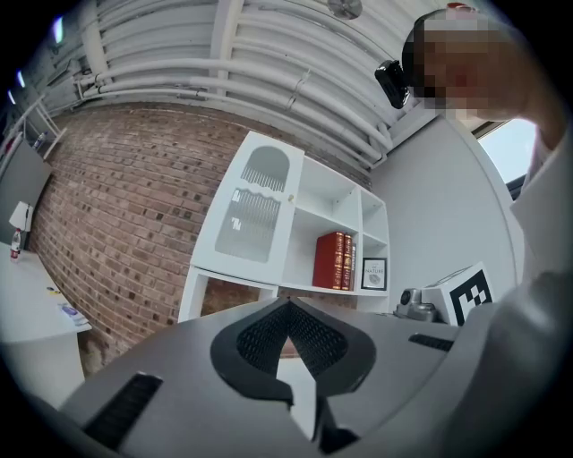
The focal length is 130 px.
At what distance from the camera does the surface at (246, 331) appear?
6 centimeters.

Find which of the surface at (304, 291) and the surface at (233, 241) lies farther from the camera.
The surface at (304, 291).

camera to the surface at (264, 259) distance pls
45 centimeters.

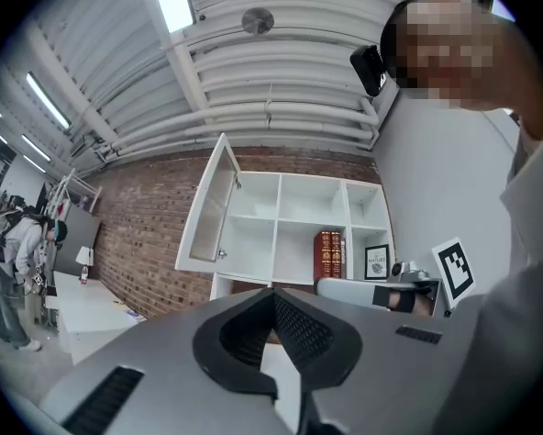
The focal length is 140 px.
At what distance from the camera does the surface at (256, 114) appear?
111 centimeters.

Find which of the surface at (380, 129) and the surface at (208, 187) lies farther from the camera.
The surface at (380, 129).

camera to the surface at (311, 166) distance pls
127 centimeters.

